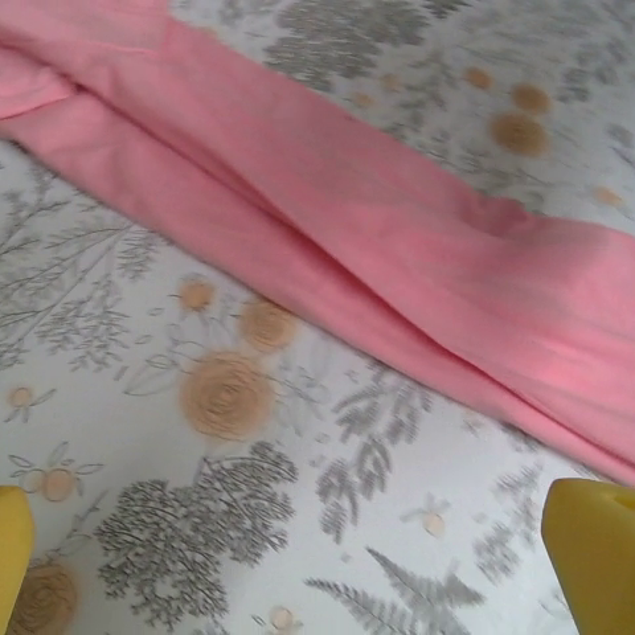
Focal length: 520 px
How far the fingers are from the pink cloth seen at column 553, row 324?

0.226 metres

